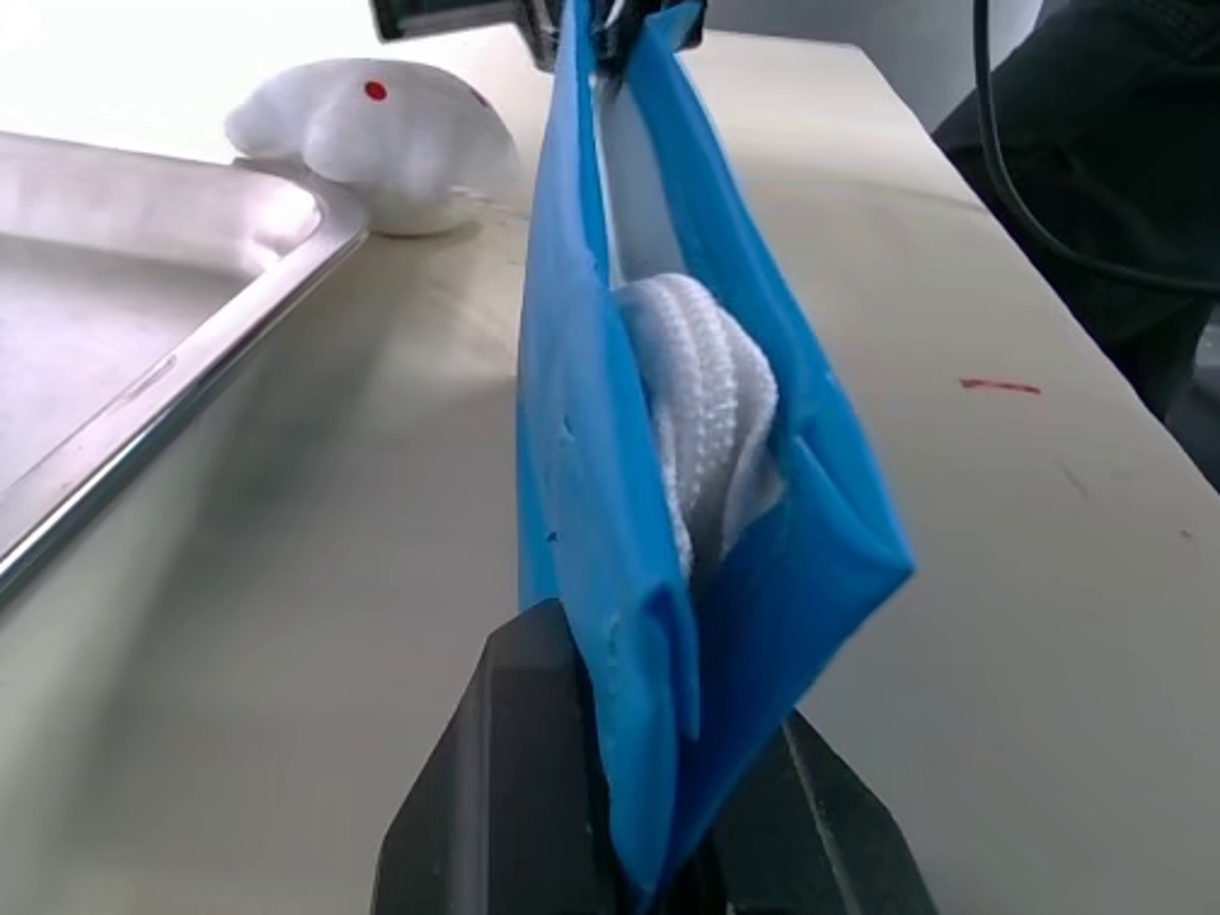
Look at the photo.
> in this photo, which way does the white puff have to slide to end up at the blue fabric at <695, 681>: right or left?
right
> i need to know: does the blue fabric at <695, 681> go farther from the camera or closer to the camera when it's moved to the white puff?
farther
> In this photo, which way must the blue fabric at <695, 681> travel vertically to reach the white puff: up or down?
up
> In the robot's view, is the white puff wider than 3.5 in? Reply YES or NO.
NO
